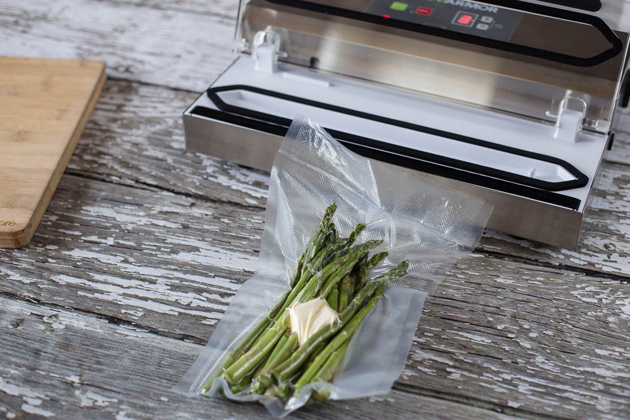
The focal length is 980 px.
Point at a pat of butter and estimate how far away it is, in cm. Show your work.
Pixel: (311, 317)
Endpoints: (291, 327), (331, 308)
Size in pixels = √((331 - 291)² + (327 - 308)²) = 44 px
Actual size ≈ 3.5 cm
Depth = focal length × actual size / size in pixels = 980 × 3.5 / 44 = 78.0 cm
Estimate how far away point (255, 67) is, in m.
1.07
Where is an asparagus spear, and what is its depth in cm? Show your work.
Pixel: (280, 303)
Endpoints: (207, 391), (335, 205)
Size in pixels = √((335 - 207)² + (391 - 205)²) = 226 px
Actual size ≈ 18.5 cm
Depth = focal length × actual size / size in pixels = 980 × 18.5 / 226 = 80.2 cm
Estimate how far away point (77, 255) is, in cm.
91.3
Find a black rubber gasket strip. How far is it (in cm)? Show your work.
Pixel: (389, 155)
Endpoints: (194, 108), (578, 202)
Size in pixels = √((578 - 194)² + (202 - 108)²) = 395 px
Actual size ≈ 37.9 cm
Depth = focal length × actual size / size in pixels = 980 × 37.9 / 395 = 94.0 cm
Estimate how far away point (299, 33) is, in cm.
106.2
